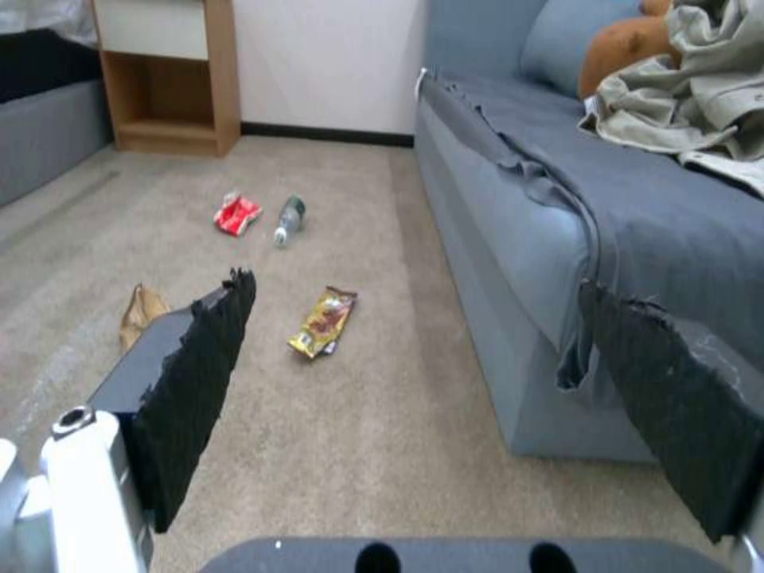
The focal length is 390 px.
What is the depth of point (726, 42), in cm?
67.0
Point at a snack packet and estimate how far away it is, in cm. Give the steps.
Location: (319, 333)
Edge pixels: (311, 311), (341, 332)
Size in pixels = √((341 − 311)² + (332 − 311)²) = 37 px
True size ≈ 7.8 cm
Depth = focal length × true size / size in pixels = 390 × 7.8 / 37 = 82.2 cm
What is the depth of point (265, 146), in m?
1.723
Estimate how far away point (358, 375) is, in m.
0.707
